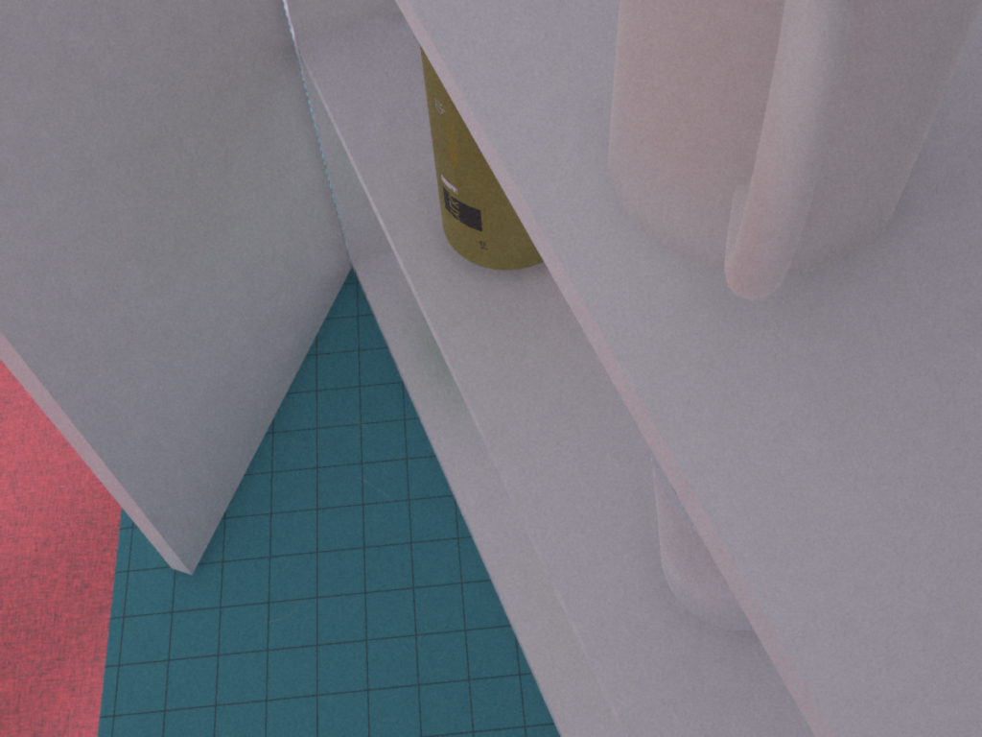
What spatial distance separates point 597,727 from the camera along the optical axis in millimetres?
573

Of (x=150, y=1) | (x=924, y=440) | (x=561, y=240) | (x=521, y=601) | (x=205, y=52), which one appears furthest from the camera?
(x=521, y=601)

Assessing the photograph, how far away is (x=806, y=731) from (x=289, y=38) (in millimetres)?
432

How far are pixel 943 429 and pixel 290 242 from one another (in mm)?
493

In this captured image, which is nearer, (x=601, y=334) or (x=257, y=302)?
(x=601, y=334)

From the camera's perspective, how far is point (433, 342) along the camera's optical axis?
711 mm

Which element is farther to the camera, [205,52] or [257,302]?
[257,302]

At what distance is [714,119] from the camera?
0.20 metres

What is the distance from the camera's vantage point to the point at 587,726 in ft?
1.88

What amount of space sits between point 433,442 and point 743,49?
503 mm

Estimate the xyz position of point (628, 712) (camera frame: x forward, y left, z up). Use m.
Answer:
(0.381, -0.050, -0.125)

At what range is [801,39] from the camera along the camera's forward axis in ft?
0.49

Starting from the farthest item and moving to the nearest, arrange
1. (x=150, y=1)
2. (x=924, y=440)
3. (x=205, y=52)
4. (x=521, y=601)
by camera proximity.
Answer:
(x=521, y=601), (x=205, y=52), (x=150, y=1), (x=924, y=440)

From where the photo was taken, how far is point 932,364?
0.22 m

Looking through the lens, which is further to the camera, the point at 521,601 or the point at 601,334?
the point at 521,601

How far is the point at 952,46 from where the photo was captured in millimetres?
191

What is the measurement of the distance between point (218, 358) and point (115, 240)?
13.6cm

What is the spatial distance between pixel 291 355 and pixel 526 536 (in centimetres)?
19.8

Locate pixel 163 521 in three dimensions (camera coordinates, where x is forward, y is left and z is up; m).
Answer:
(0.584, 0.182, -0.085)

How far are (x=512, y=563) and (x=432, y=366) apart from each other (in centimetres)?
14.9

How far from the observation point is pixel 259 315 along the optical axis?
632mm

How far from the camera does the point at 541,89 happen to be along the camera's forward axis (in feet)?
0.88

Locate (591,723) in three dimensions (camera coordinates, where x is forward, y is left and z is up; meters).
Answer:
(0.574, -0.055, -0.194)
